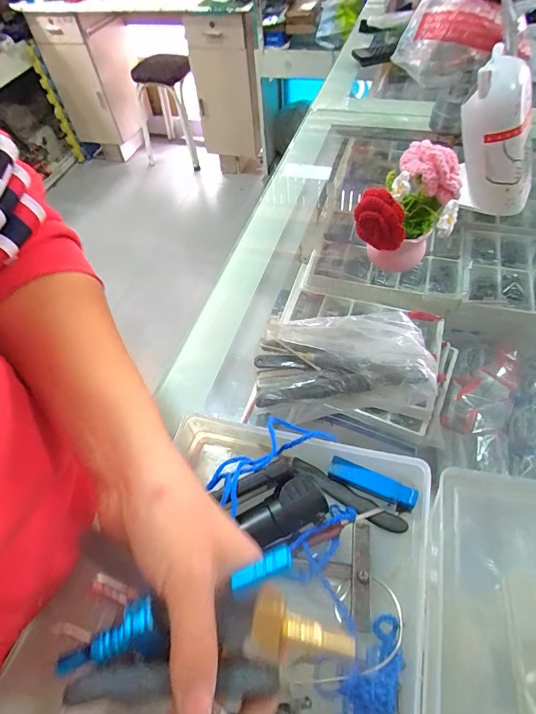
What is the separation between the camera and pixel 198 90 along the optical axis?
5.499 feet

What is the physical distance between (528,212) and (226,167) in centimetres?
166.7

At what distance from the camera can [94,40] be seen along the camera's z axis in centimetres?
158.8

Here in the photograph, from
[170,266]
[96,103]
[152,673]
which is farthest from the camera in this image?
[170,266]

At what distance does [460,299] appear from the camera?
58.4cm

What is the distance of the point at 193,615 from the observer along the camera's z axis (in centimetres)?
16.2

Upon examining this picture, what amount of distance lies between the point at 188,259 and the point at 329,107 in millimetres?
1213

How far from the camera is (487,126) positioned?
393mm

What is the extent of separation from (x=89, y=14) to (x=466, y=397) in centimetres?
197.2

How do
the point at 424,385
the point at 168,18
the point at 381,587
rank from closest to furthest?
the point at 381,587 → the point at 424,385 → the point at 168,18

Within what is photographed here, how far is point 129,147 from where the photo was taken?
2.100 metres

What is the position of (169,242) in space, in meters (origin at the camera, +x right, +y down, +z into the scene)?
(-0.574, -0.670, 2.263)

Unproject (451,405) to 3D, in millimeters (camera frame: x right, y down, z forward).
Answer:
(272, 72, 573)

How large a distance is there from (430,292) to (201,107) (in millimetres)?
1658

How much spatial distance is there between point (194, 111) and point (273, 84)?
1.394 ft

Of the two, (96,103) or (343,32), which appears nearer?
(343,32)

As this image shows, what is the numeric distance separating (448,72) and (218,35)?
3.923ft

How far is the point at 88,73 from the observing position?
1.712 metres

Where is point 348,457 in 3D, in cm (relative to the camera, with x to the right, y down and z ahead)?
(5.7, 7.1, 27.4)

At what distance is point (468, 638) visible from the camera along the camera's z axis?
0.399 m

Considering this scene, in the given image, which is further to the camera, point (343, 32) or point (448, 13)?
point (343, 32)

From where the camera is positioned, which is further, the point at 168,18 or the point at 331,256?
the point at 168,18

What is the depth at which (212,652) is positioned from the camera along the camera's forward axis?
0.160 meters
